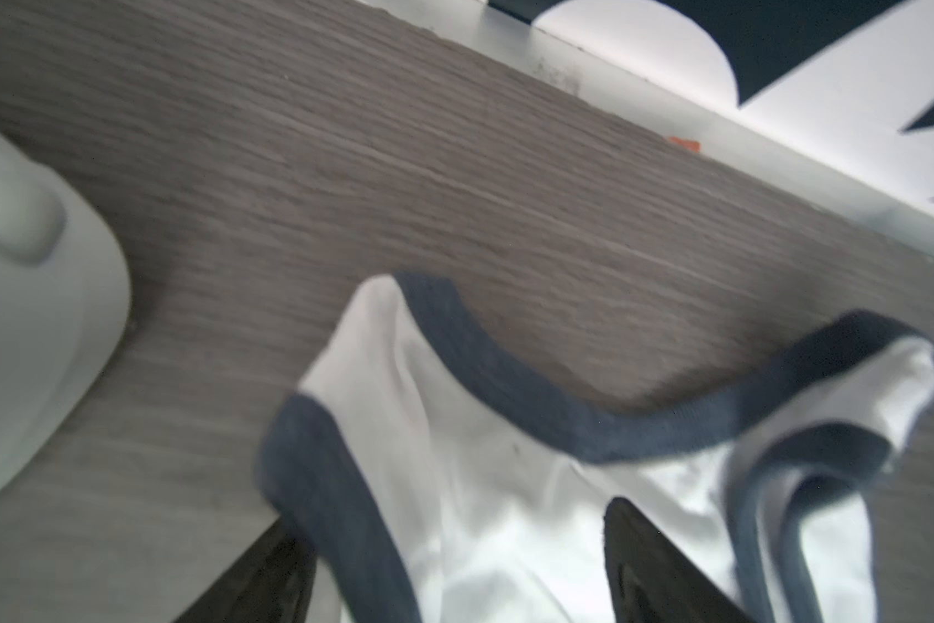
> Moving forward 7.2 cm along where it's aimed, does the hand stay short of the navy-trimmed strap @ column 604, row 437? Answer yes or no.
no
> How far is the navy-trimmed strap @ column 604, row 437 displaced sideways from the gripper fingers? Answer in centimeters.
right by 5.4 cm
